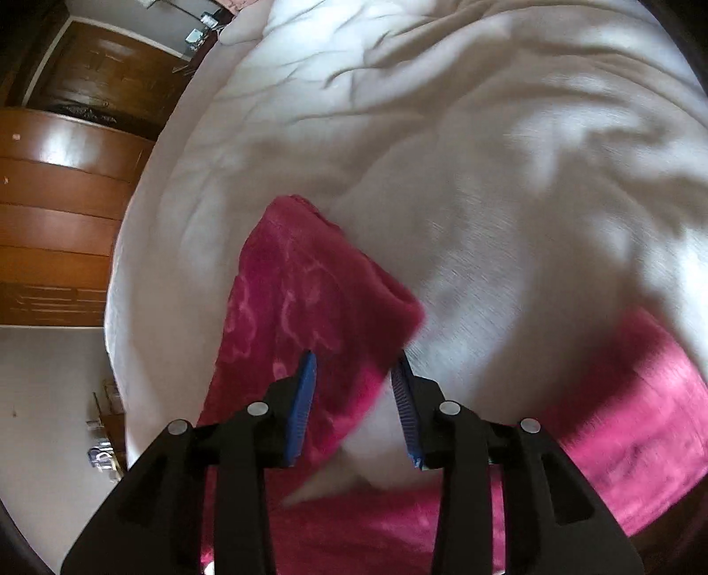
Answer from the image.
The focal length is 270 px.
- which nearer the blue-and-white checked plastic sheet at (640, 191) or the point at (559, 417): not found
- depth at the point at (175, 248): 12.2 inches
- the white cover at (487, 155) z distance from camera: 4.4 inches
